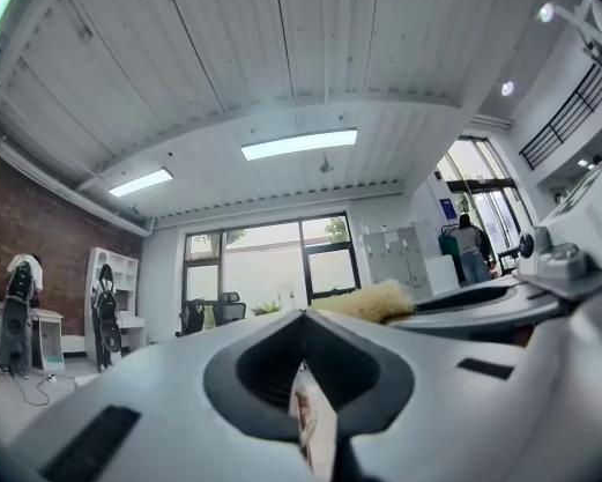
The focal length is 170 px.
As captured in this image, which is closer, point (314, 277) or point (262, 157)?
point (262, 157)

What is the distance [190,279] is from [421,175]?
4.792m

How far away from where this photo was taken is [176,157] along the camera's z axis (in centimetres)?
182.5

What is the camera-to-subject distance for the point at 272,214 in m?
3.185

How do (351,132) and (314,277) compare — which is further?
(314,277)

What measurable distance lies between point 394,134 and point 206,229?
3.753m

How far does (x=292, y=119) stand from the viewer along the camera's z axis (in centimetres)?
161.5

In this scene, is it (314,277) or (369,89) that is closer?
(369,89)

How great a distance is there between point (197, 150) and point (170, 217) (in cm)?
214.8

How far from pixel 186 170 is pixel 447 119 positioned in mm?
3564

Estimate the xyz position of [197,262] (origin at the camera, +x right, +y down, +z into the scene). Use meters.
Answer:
(-2.144, 0.483, 3.309)

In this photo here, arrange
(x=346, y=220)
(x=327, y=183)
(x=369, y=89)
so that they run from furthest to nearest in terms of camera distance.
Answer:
(x=346, y=220) > (x=327, y=183) > (x=369, y=89)

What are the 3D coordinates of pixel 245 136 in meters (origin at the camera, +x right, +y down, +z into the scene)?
(-0.649, -1.195, 1.756)

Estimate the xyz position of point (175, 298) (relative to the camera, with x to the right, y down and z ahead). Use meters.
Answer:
(-2.386, 1.142, 2.860)

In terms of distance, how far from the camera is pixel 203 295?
3.142 metres

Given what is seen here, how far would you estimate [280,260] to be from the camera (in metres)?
3.268

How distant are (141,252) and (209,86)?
12.299 feet

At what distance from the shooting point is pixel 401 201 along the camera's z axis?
3075mm

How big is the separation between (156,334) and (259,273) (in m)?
2.389

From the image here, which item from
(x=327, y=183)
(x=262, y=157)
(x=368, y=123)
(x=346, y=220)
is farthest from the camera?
(x=346, y=220)

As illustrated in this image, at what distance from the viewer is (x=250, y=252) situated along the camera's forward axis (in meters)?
3.365

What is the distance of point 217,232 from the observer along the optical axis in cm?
347.7

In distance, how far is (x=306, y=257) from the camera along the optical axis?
3190 millimetres
